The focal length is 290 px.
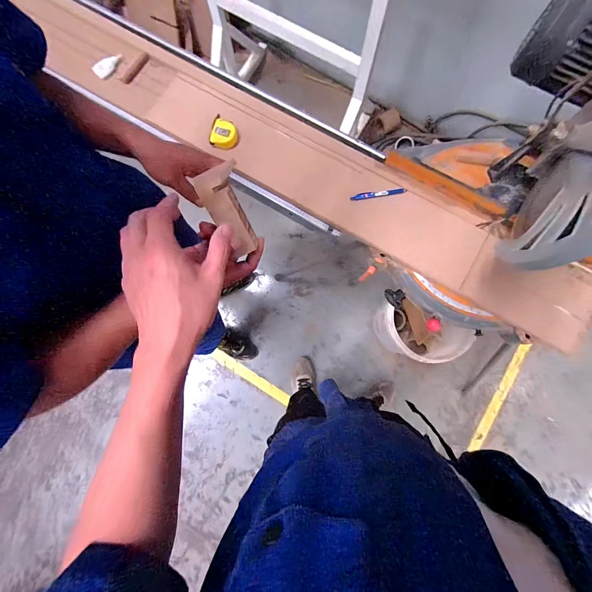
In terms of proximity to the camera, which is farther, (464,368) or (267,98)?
(464,368)

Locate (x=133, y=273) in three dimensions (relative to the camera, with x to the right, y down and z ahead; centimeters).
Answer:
(-15.1, -2.1, 26.6)

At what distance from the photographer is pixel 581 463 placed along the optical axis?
1.271 meters

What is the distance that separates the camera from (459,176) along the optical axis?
2.623 feet

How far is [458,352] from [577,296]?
38.3 centimetres

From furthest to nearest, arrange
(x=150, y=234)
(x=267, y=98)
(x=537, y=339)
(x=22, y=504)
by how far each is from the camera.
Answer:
(x=22, y=504), (x=267, y=98), (x=537, y=339), (x=150, y=234)

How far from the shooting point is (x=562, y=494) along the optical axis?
1.238 meters

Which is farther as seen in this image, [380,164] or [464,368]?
[464,368]

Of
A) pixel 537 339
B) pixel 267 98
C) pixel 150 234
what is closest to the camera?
pixel 150 234

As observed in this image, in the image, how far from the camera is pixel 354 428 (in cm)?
33.3

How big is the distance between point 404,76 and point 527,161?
1.108 meters

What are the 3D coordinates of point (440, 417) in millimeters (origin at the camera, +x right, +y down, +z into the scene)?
(651, 549, 1286)

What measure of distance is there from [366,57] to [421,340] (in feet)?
3.506

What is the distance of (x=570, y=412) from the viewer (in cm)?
131.3

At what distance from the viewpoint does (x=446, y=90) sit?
1.377 m

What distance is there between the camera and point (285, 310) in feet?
4.620

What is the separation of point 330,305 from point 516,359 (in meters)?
0.903

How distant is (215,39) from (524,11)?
125.2cm

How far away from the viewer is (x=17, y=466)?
1.284 metres

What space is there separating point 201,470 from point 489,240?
4.626ft

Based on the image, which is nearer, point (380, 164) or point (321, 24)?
point (380, 164)

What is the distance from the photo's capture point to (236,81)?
813 mm

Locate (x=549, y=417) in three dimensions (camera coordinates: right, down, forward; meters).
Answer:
(1.166, 0.557, 1.311)
